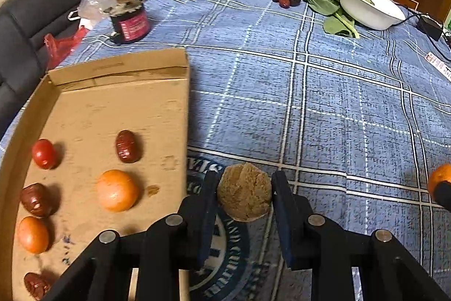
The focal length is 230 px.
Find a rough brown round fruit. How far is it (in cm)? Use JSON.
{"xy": [244, 197], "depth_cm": 10.3}
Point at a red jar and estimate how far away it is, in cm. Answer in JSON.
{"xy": [129, 24], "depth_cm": 28.2}
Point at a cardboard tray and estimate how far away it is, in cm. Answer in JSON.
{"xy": [117, 106], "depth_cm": 22.2}
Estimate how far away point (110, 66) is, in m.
0.227
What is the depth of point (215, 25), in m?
0.326
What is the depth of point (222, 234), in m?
0.155
